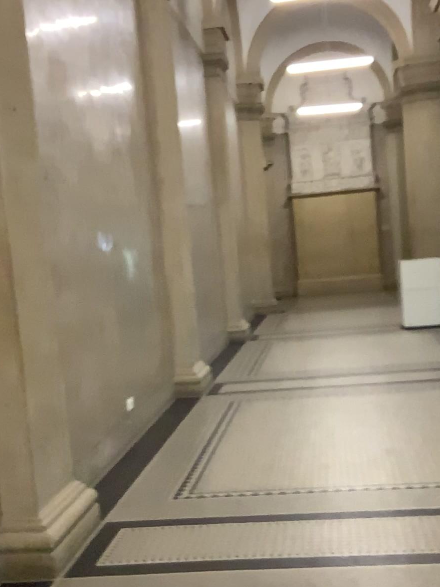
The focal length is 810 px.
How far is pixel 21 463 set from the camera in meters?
3.74

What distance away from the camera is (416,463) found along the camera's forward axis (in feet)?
15.6

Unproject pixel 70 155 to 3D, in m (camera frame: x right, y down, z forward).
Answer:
(-0.90, -0.83, 4.93)

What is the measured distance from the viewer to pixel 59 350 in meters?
4.29

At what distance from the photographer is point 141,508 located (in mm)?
4492

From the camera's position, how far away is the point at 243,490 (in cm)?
461

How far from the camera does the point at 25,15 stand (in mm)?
4135

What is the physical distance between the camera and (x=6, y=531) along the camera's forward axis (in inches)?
145

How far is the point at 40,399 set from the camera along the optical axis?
390 centimetres

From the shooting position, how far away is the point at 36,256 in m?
3.95
